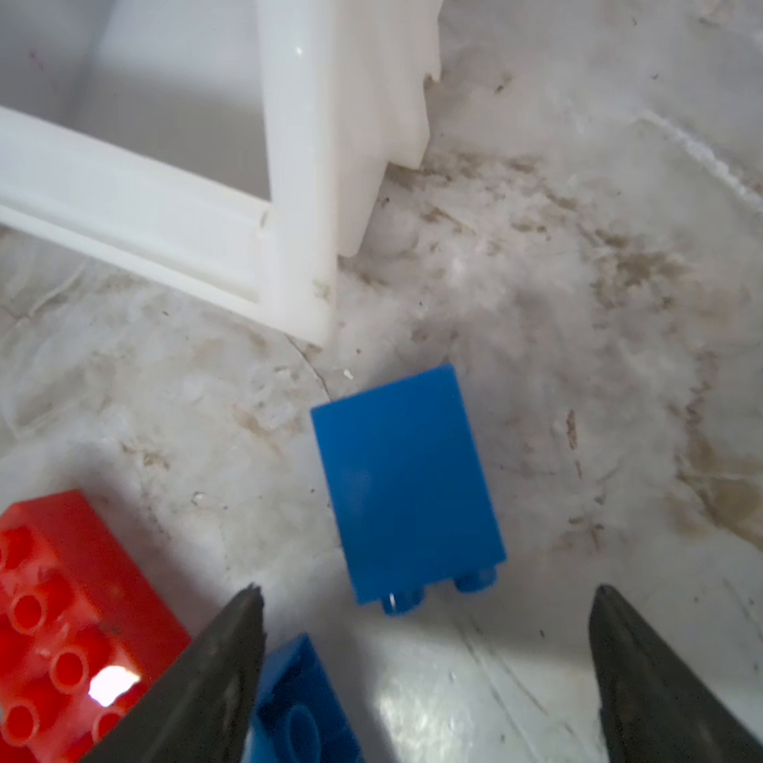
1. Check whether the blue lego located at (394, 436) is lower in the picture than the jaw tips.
No.
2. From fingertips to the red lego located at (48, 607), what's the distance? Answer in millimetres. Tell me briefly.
The gap is 92mm.
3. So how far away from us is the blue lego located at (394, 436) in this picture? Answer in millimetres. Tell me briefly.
Around 97mm.
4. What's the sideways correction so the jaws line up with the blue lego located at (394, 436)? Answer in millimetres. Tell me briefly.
6mm left, approximately.
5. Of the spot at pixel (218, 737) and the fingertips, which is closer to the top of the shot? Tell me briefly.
The fingertips are closer to the top edge than the spot at pixel (218, 737).
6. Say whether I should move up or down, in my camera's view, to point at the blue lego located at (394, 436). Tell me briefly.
Should be up.
